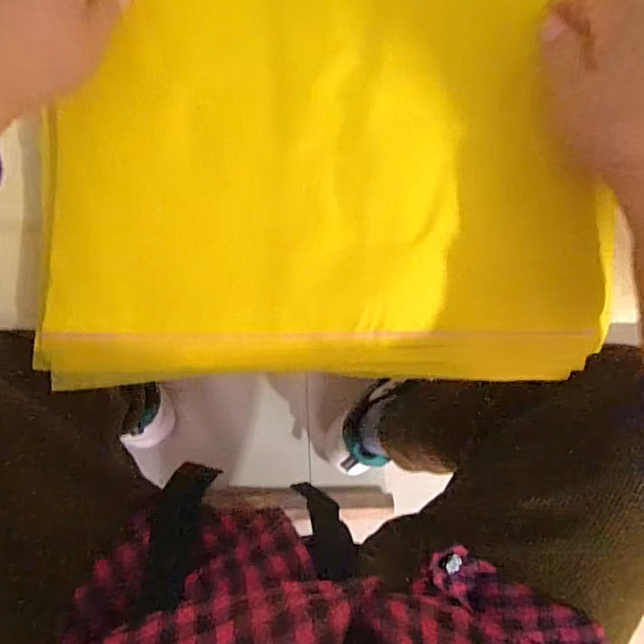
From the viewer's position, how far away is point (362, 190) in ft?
1.070

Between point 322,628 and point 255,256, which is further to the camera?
point 255,256

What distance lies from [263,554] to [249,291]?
0.158 m

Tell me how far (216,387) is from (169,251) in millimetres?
452

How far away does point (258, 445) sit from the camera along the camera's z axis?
29.57 inches

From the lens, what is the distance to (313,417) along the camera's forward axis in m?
0.762

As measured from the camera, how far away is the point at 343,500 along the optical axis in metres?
0.755

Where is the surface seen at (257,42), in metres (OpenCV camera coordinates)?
(-0.040, -0.173, 0.324)

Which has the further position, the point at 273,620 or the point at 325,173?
the point at 325,173

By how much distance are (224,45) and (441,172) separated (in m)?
0.157

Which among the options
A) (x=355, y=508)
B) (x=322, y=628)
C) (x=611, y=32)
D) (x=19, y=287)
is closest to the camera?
(x=322, y=628)

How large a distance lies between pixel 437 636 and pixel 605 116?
11.32 inches

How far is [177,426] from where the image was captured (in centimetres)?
72.2

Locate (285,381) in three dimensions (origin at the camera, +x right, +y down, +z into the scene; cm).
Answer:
(-5.5, 9.0, 75.9)

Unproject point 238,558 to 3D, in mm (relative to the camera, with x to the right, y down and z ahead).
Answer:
(-49, 140, 294)

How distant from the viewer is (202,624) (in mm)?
214

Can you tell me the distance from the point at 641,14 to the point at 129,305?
0.343m

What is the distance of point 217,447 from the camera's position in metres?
0.738

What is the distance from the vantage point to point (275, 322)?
12.61 inches

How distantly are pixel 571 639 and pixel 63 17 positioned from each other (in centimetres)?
47.5

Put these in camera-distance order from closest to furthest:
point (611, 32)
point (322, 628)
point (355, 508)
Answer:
point (322, 628)
point (611, 32)
point (355, 508)

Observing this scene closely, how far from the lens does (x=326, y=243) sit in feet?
1.053
